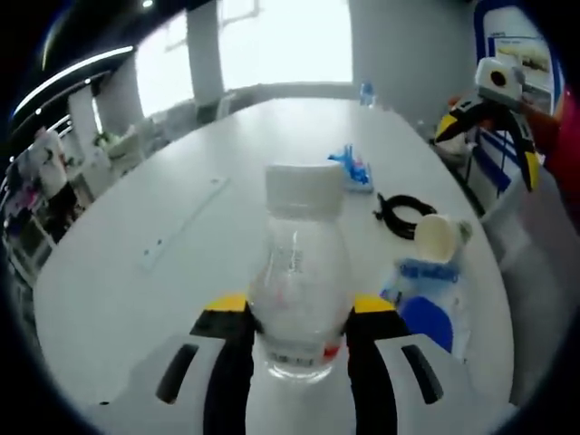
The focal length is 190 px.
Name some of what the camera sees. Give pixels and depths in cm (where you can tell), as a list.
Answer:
- small bottle (366, 91): 125.1 cm
- clear plastic bottle (299, 272)
- long clear strip (186, 222)
- blue-and-white wipes pack (426, 304): 16.6 cm
- coiled black cable (403, 214)
- white table (136, 299)

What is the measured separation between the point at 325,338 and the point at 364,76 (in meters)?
2.394

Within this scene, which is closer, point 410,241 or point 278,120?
point 410,241

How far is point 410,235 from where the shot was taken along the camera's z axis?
0.255 meters

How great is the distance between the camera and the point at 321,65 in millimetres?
1777

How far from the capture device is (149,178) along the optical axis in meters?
0.491

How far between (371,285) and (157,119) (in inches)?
108.36

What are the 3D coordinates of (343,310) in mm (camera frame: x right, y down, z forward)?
(22, 47, 82)

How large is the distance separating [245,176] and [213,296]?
296mm

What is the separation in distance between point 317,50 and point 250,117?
157.2cm

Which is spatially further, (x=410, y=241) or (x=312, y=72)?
(x=312, y=72)

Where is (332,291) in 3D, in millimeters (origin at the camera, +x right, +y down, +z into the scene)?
(16, 36, 83)

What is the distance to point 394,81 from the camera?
5.215 ft

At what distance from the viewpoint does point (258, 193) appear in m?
0.373

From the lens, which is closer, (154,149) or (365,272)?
(365,272)

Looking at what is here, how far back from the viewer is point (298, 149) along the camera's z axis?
53.8 centimetres

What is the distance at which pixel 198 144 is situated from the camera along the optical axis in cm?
69.1

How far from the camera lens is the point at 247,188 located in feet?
1.276
